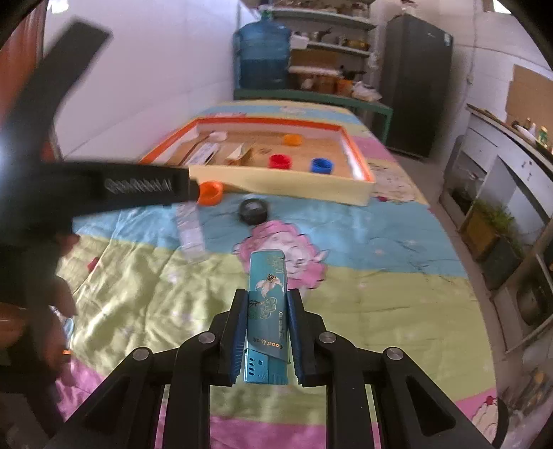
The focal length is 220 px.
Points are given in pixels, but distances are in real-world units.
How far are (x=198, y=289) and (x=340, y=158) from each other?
0.285 m

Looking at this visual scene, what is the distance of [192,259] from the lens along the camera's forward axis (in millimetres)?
176

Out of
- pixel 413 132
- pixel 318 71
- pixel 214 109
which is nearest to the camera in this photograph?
pixel 214 109

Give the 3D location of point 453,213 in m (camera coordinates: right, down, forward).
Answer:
(1.179, -0.097, 1.116)

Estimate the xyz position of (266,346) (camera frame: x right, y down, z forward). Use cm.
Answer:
(-0.5, 5.9, 9.6)

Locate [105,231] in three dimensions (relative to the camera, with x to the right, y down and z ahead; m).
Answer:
(-0.191, 0.005, 0.192)

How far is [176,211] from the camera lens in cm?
22.1

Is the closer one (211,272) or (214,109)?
(211,272)

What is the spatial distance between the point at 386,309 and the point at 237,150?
0.264 meters

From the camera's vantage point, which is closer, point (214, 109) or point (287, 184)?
point (287, 184)

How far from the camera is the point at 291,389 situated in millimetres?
104

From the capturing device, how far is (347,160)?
1.071ft

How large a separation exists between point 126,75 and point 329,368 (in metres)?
0.487

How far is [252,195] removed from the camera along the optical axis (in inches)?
9.59

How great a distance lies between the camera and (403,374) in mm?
47

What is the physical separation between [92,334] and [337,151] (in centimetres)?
40.1

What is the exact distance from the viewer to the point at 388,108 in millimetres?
905

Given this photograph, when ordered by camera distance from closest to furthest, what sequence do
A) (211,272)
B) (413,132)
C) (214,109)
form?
(211,272), (214,109), (413,132)

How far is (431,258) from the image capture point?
189 mm

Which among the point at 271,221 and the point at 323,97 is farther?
the point at 323,97

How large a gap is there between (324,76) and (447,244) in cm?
106.6

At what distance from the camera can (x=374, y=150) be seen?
399mm

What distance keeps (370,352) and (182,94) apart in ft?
2.140
